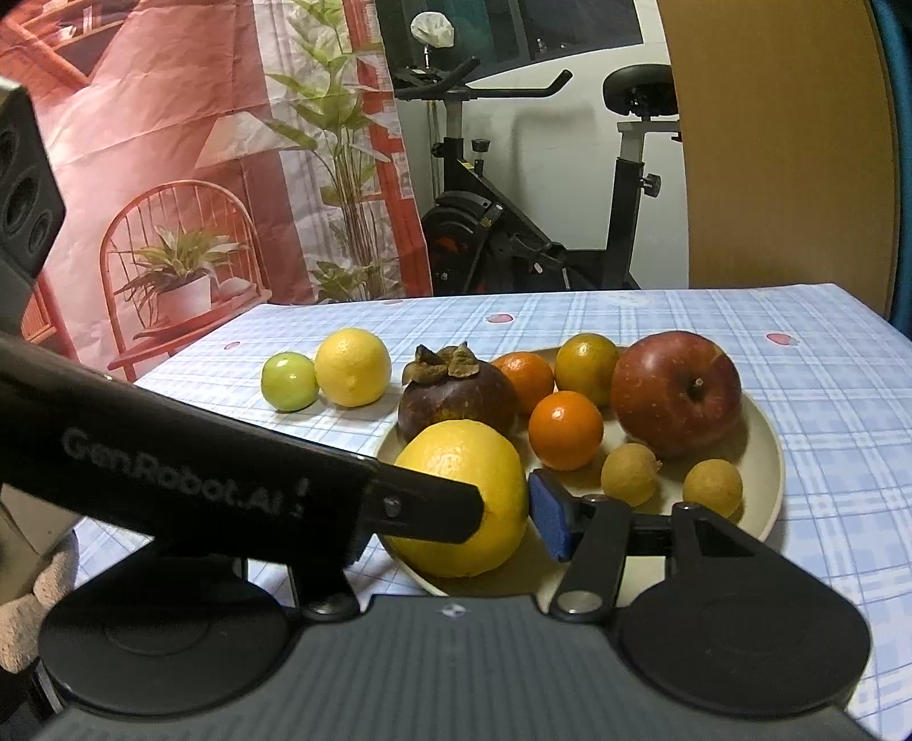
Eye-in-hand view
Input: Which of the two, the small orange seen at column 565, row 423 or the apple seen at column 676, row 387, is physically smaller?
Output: the small orange
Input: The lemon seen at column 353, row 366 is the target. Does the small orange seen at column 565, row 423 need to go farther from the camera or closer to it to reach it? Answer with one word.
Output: farther
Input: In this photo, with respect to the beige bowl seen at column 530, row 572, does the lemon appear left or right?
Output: left
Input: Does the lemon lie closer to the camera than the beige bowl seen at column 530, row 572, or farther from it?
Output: farther
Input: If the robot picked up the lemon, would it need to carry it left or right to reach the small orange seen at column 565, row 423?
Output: right
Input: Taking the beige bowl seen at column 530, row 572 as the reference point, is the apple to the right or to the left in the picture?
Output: right
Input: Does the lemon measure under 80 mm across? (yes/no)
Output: yes
